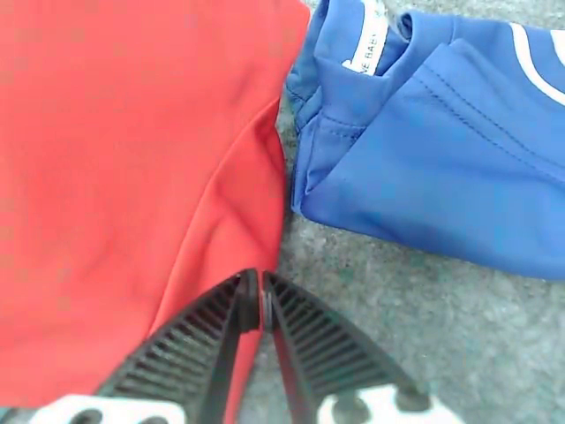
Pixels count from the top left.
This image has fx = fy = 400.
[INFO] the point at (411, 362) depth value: 16.6 cm.
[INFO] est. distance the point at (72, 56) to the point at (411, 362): 19.1 cm.
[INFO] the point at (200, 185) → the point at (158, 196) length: 1.8 cm.
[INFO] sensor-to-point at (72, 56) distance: 17.1 cm.
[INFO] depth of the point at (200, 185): 16.8 cm.
